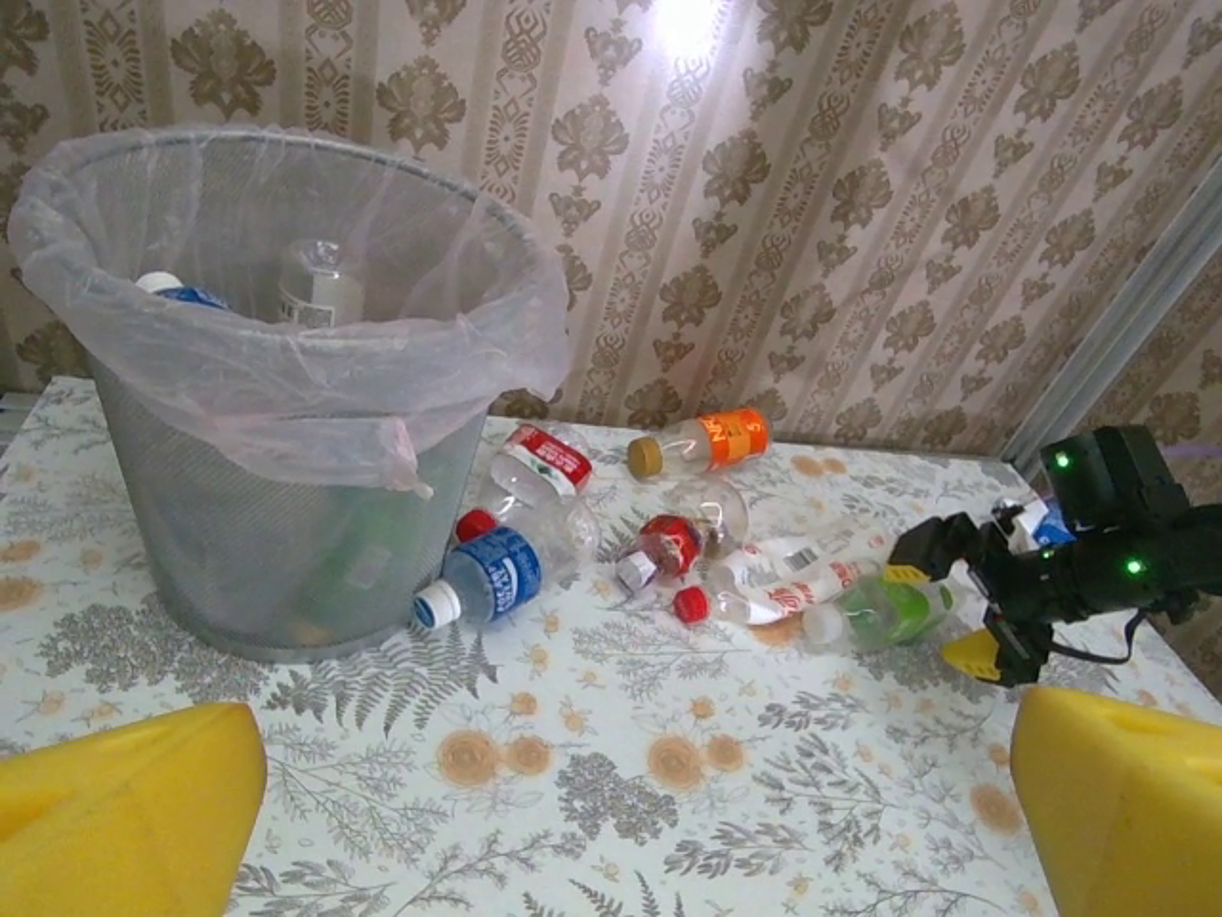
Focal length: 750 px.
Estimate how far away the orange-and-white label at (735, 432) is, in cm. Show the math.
True size ≈ 5.0 cm
Edges: (731, 412), (740, 458)
Size in the image = √((740 − 731)² + (458 − 412)²) = 47 px
Distance from the camera = focal length × true size ÷ size in the image = 750 × 5.0 ÷ 47 = 79.8 cm
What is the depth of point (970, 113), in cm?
70.3
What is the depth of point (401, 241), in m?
0.54
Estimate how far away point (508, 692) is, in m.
0.54
